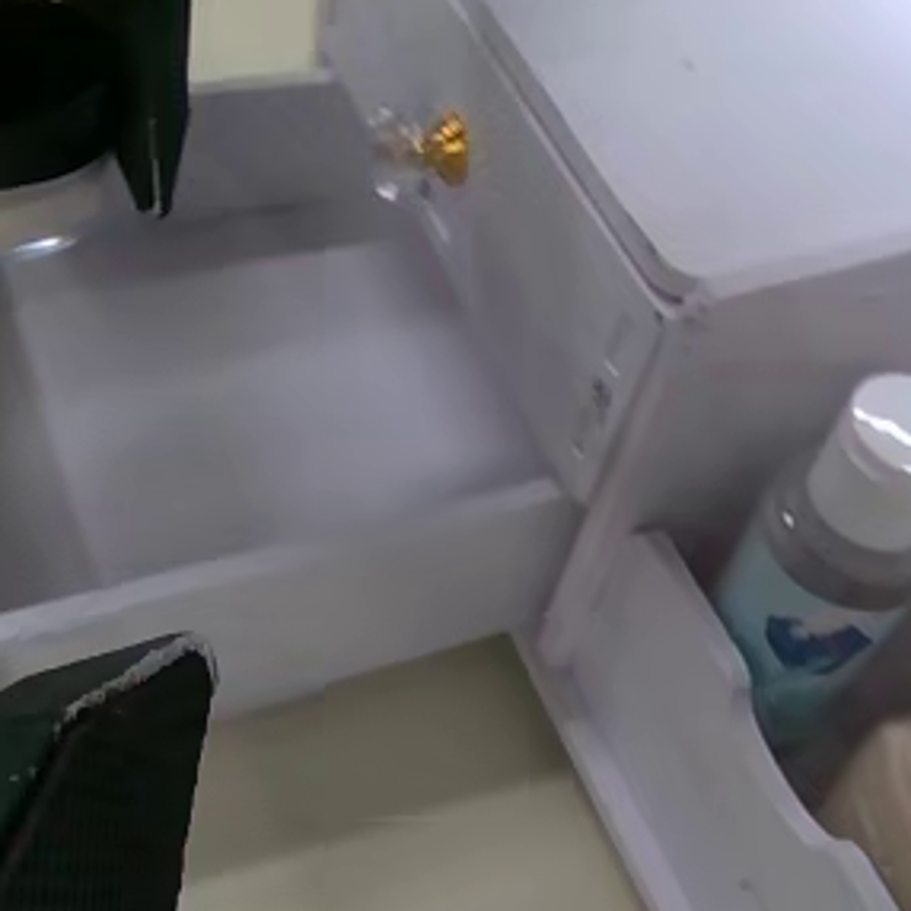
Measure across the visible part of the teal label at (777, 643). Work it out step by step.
Actual span ~ 2.6 cm
Opposite edges: (721, 613), (847, 680)
Span in pixels = sqrt((847 - 721)**2 + (680 - 613)**2) = 143 px
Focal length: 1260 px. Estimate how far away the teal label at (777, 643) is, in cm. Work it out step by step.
Depth = focal length * actual span / span in pixels = 1260 * 2.6 / 143 = 22.9 cm
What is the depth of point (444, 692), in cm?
28.0
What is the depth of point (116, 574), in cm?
27.6
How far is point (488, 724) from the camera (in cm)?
27.8
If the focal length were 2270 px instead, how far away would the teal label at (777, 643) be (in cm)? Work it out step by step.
Depth = focal length * actual span / span in pixels = 2270 * 2.6 / 143 = 41.3 cm
